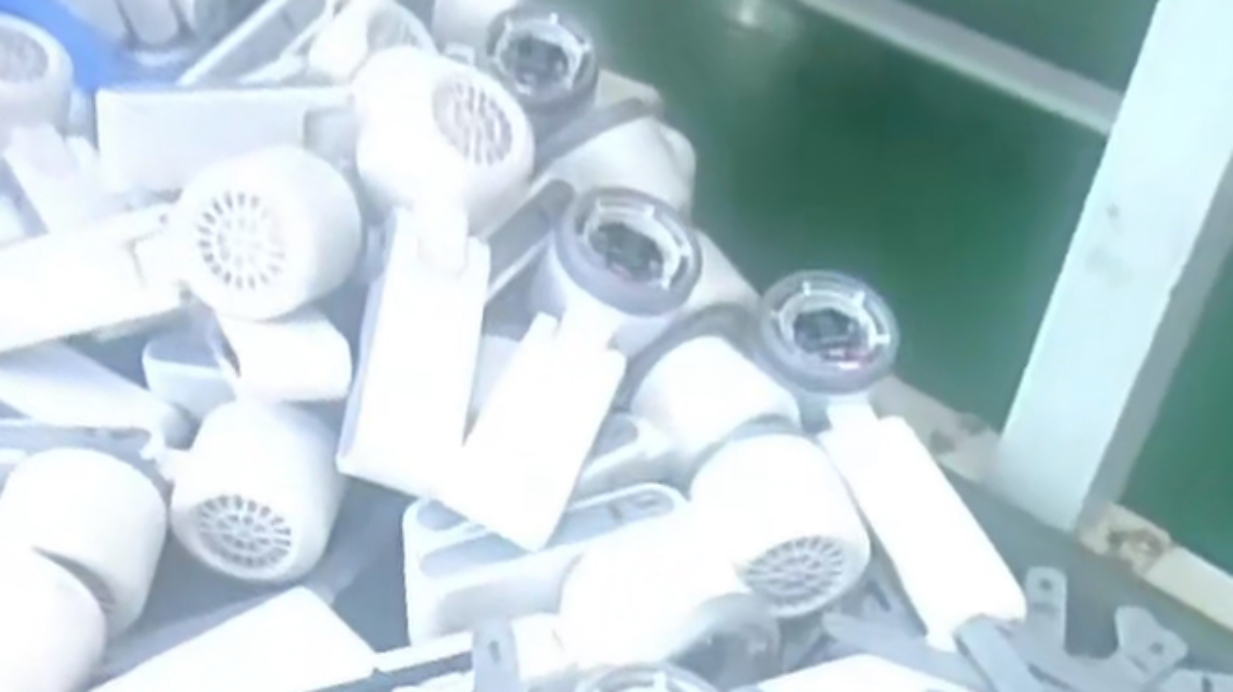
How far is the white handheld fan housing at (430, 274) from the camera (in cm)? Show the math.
Edges: (444, 56), (427, 497)
True span ≈ 16.6 cm
Span in the image = √((444 - 427)² + (497 - 56)²) = 441 px
Focal length ≈ 1420 px
Depth = focal length × true span / span in the image = 1420 × 16.6 / 441 = 53.5 cm
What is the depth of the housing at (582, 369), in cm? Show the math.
Edges: (657, 199), (480, 523)
True span ≈ 13.9 cm
Span in the image = √((657 - 480)² + (523 - 199)²) = 369 px
Depth = focal length × true span / span in the image = 1420 × 13.9 / 369 = 53.5 cm
